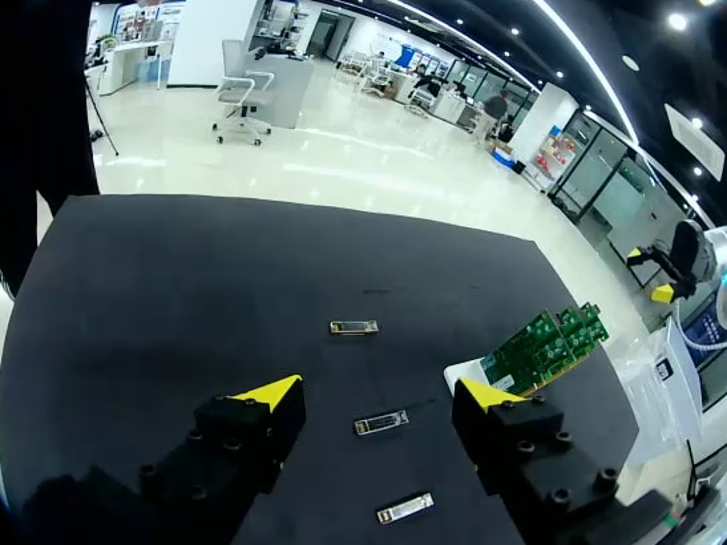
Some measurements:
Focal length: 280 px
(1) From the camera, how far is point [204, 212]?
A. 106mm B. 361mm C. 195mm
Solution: B
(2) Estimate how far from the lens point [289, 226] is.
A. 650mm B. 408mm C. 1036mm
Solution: B
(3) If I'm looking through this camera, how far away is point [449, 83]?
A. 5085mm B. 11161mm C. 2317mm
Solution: A
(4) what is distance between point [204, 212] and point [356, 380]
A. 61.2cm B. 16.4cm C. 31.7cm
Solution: C
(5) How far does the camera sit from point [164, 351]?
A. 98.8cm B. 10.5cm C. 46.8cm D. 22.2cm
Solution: D
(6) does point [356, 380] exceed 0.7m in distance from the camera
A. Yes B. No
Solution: B
